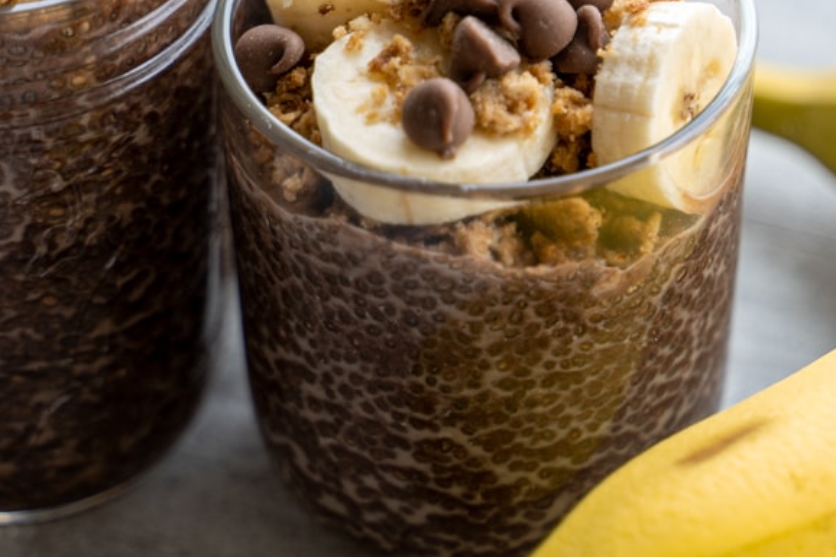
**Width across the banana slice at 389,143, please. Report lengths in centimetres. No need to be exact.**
roughly 3 centimetres

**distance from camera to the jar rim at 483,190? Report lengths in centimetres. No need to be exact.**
roughly 35 centimetres

